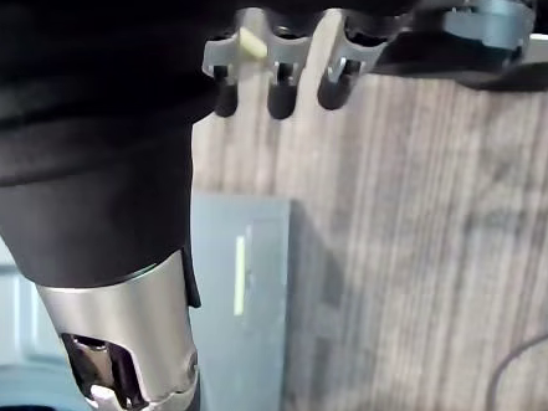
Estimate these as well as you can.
In the comparison between point x=193, y=281 and point x=446, y=210, the closer to the camera is point x=193, y=281.
In the comparison between point x=218, y=31 and point x=261, y=226, the closer to the camera is point x=218, y=31.
In the comparison between point x=188, y=176 and point x=410, y=390, the closer to the camera is point x=188, y=176.
Point x=385, y=164 has a depth from the camera of 50 cm.
distance from point x=261, y=226 to point x=218, y=31 is roughly 44 cm
The vector from point x=385, y=164 to point x=188, y=176 has a length of 46 cm.
